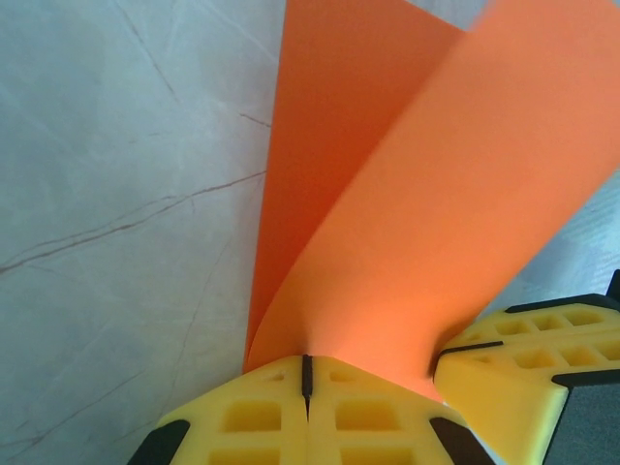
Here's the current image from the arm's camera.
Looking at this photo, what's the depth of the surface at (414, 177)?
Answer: 9.4 centimetres
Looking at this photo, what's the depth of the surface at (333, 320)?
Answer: 9.5 centimetres
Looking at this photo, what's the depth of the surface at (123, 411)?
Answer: 6.8 centimetres
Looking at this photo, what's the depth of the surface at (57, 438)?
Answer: 6.2 centimetres
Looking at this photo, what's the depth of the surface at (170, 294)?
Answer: 6.7 centimetres
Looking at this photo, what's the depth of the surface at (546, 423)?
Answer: 10.6 centimetres
